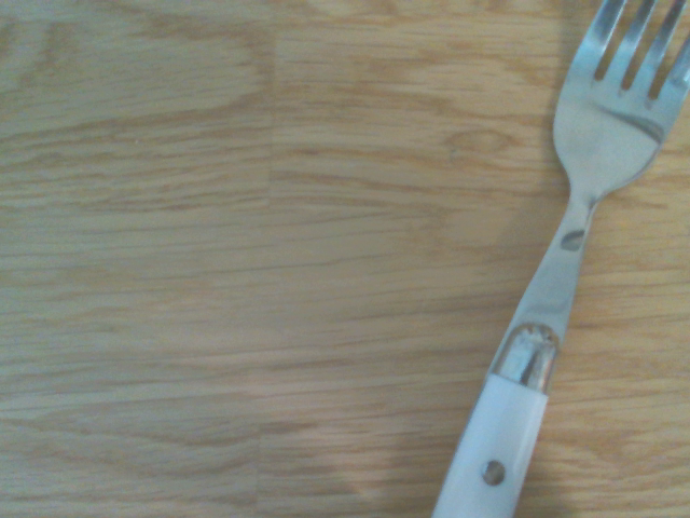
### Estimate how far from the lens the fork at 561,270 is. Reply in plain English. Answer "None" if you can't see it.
I'd estimate 6 in.

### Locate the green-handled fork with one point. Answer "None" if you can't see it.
None

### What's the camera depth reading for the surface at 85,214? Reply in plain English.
Estimated at 6 in.

